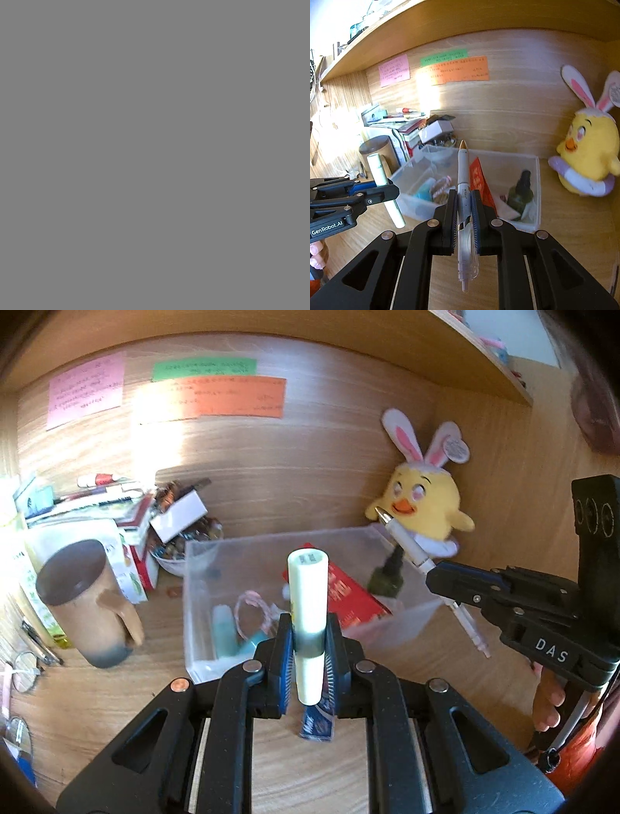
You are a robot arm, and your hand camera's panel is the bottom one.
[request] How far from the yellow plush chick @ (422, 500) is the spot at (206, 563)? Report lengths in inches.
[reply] Around 12.9in.
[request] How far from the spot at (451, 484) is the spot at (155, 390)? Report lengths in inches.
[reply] Around 18.6in.
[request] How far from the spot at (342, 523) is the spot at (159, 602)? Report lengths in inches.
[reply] Around 14.0in.
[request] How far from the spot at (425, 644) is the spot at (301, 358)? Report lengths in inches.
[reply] Around 17.1in.
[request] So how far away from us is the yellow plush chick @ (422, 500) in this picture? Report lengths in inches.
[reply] Around 13.4in.
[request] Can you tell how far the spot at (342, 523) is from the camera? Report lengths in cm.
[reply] Around 46.8cm.
